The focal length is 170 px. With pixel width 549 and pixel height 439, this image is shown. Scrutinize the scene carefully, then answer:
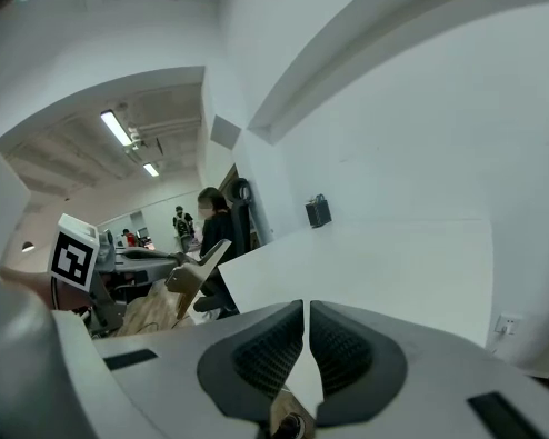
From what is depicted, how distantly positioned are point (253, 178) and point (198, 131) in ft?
11.642

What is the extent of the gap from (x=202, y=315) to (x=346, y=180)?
5.207ft

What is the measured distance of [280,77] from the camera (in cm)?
64.3

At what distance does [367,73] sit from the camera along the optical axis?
0.443 meters

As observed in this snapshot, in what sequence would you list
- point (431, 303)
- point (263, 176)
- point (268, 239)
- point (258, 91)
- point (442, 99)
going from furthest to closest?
1. point (268, 239)
2. point (263, 176)
3. point (258, 91)
4. point (442, 99)
5. point (431, 303)

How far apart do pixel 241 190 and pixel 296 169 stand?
0.479 meters

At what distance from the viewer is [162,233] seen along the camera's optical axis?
474.1cm

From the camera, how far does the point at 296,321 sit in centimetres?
9.4

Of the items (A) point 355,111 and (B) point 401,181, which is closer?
(B) point 401,181

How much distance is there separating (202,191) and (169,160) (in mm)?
4568

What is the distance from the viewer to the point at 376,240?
1.496ft

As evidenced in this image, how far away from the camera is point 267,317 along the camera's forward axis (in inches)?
3.46

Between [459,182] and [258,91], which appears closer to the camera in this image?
[459,182]

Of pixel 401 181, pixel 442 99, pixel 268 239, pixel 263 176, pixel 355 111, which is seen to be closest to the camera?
pixel 442 99

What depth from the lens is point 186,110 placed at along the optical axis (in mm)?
2915

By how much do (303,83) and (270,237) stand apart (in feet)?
3.286

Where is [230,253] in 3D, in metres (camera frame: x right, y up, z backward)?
(-0.306, -0.237, -1.160)

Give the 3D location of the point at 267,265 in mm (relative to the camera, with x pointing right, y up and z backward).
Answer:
(-27, -160, -585)

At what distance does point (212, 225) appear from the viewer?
3.906 feet

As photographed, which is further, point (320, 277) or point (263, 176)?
point (263, 176)

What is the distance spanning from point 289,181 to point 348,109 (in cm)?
63.9

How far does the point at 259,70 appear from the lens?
774 millimetres

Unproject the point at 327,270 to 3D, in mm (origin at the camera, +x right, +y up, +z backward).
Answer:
(134, -134, -409)
